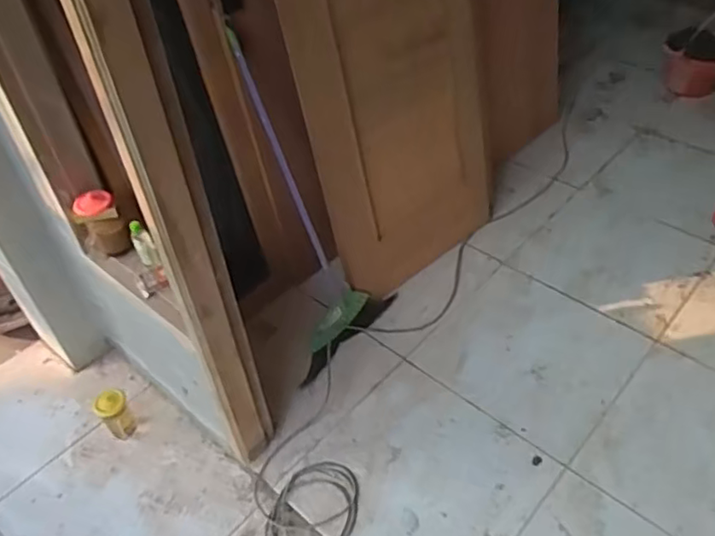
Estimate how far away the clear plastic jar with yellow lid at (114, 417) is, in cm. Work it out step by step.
Edges: (100, 393), (133, 433)
Physical size ≈ 13.5 cm
Apparent size = √((133 − 100)² + (433 − 393)²) = 52 px
Focal length ≈ 620 px
Depth = focal length × physical size / apparent size = 620 × 13.5 / 52 = 161.0 cm
